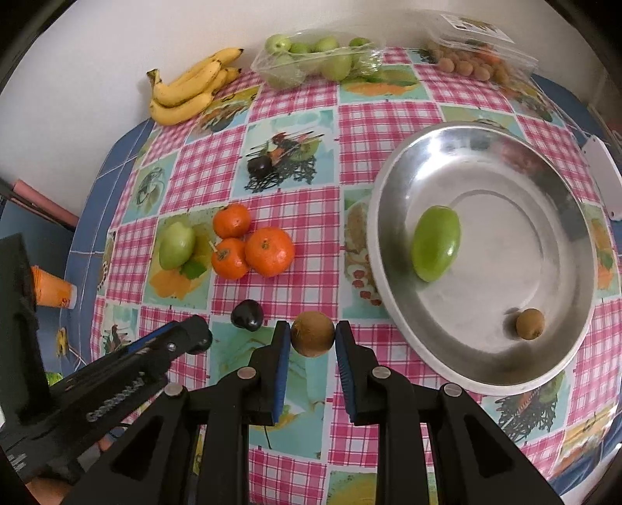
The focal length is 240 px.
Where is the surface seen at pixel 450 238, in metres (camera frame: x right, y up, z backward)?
(0.095, 0.019, -0.141)

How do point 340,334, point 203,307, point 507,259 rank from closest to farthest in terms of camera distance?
point 340,334, point 507,259, point 203,307

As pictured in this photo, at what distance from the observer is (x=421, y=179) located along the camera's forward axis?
18.4 centimetres

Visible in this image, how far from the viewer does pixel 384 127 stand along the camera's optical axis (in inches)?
8.42

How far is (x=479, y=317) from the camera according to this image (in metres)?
0.147

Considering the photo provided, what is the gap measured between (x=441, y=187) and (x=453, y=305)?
0.339 feet

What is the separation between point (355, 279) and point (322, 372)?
0.077 meters

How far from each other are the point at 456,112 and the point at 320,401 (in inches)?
13.00

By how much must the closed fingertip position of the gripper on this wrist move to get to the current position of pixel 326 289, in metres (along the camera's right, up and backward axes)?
(0.012, 0.019, -0.059)

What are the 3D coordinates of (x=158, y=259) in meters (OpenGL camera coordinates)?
(-0.189, 0.010, -0.254)

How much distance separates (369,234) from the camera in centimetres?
15.7

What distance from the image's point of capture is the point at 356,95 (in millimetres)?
236

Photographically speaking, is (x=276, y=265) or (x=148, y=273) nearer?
(x=276, y=265)

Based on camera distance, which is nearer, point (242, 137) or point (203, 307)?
point (203, 307)

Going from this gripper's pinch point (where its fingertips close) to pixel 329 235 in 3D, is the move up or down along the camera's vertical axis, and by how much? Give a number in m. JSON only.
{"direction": "up", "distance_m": 0.063}

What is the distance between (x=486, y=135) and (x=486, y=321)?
6.72 inches

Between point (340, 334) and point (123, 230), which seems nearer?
point (340, 334)

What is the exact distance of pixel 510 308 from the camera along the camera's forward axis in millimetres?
140

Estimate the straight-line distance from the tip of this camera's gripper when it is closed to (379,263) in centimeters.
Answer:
6.2

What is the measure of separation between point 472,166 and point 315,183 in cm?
15.8

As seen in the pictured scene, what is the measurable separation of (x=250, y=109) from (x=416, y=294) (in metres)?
0.316

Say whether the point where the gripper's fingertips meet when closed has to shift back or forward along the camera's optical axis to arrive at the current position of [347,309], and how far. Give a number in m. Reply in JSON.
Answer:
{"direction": "forward", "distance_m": 0.050}

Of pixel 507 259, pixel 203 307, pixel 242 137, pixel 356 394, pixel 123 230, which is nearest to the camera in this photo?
pixel 356 394

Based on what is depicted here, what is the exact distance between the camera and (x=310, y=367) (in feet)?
0.572

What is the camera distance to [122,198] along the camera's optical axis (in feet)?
1.093

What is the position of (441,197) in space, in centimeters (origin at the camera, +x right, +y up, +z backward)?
(11.5, 6.1, -18.0)

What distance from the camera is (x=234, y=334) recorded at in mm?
199
